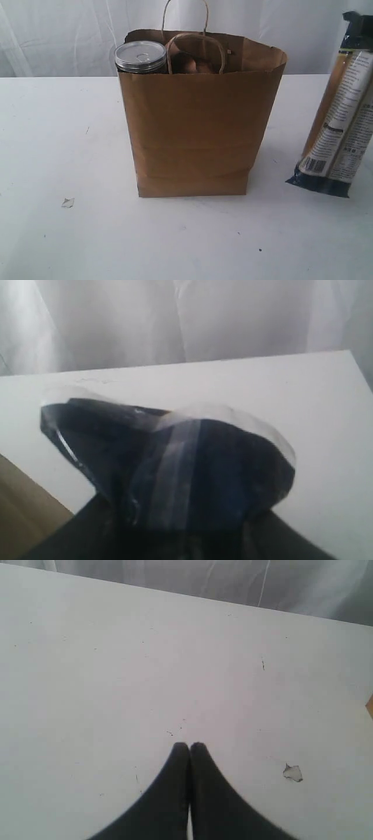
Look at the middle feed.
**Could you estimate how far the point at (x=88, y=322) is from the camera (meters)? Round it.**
0.66 m.

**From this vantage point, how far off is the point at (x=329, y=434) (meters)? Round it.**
0.52 m.

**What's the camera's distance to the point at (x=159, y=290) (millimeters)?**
611 mm.

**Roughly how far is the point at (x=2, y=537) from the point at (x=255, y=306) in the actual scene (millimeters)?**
563 mm.

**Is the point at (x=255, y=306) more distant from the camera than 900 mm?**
No.

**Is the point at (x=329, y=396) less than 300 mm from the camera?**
No.

